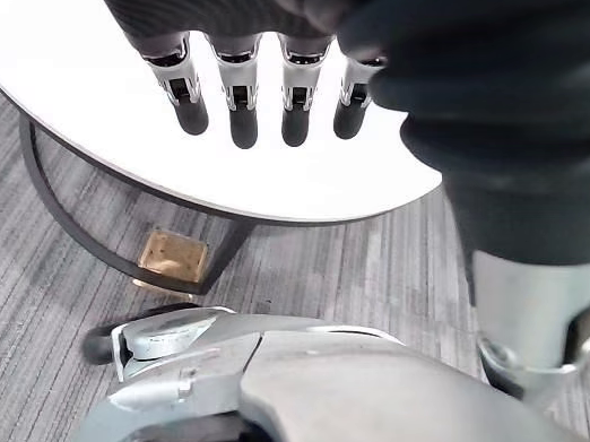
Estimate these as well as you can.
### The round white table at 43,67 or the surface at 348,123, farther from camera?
The round white table at 43,67, it's more distant.

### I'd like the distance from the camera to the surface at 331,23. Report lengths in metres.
Approximately 0.068m.

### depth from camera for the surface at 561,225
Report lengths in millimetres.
Its depth is about 71mm.

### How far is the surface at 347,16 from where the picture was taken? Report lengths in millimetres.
Depth: 61mm.

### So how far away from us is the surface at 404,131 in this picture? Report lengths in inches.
About 3.2in from the camera.

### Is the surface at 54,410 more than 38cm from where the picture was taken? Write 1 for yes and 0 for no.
1

